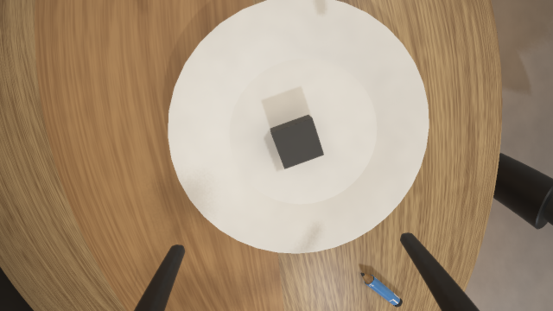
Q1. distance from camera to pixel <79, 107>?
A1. Approximately 16.8 centimeters.

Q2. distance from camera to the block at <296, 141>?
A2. Approximately 17.1 centimeters.

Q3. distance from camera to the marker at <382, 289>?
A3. Approximately 24.1 centimeters.

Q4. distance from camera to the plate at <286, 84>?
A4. Approximately 17.2 centimeters.

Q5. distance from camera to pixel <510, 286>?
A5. Approximately 39.8 centimeters.

